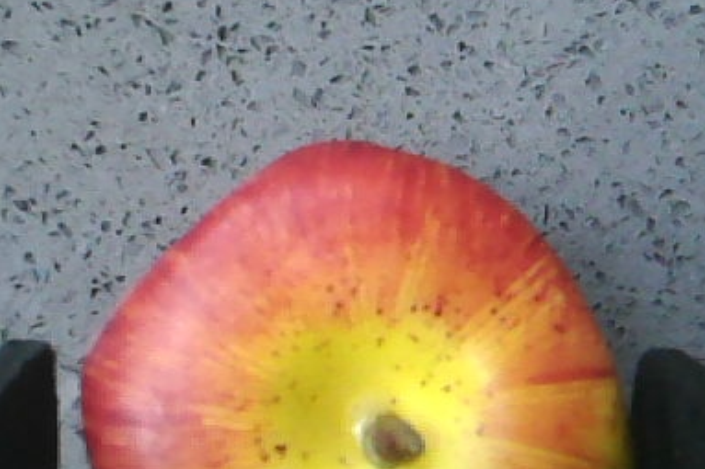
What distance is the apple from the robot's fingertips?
0.9 inches.
